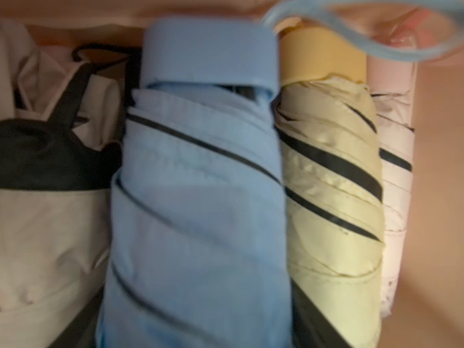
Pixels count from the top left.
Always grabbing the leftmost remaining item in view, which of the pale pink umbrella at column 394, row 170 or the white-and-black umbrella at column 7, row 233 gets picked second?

the pale pink umbrella

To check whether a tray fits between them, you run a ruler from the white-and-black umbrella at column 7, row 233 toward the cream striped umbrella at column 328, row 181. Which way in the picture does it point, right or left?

right

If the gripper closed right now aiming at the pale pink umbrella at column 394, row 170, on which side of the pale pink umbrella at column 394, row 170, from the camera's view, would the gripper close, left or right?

left

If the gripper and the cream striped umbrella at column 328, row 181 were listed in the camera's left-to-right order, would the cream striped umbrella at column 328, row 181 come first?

no

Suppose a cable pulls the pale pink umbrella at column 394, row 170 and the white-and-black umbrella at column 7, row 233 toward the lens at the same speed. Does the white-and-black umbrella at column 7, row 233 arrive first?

yes

